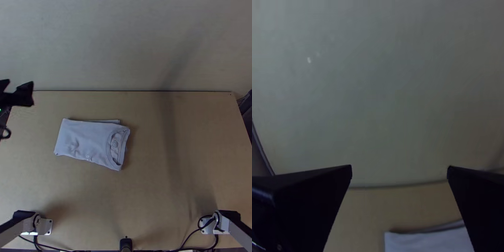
Give me the range from the camera to the t-shirt at pixel column 431, row 240. In meters, please.
Answer:
approx. 0.352 m
Tell me the distance between the camera and pixel column 456, row 88. In meters, please.
Answer:
approx. 0.433 m
Estimate the real-world distance between the t-shirt at pixel column 431, row 240 and pixel column 496, row 19. In meters, please.
Answer:
approx. 0.702 m
Pixel column 276, row 163 is it farther from camera than pixel column 465, row 6? (Y/N)
Answer:
Y
Using depth, how far is pixel column 454, row 235 from pixel column 276, row 163? In meters, please.
Answer:
approx. 0.689 m
